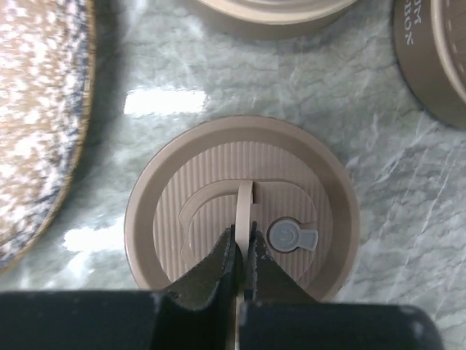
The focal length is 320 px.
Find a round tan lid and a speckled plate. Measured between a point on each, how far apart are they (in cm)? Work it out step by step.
Round tan lid: pixel (188, 192), depth ≈ 15.2 cm
Speckled plate: pixel (46, 36), depth ≈ 13.9 cm
Offset across the image ≈ 9.1 cm
Depth offset = 15.2 - 13.9 = 1.3 cm
Total distance = √(offset across the image² + depth offset²) = √(9.1² + 1.3²) = 9.2 cm
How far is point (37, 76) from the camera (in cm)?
14.3
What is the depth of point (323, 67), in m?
0.163
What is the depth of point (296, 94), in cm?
16.5
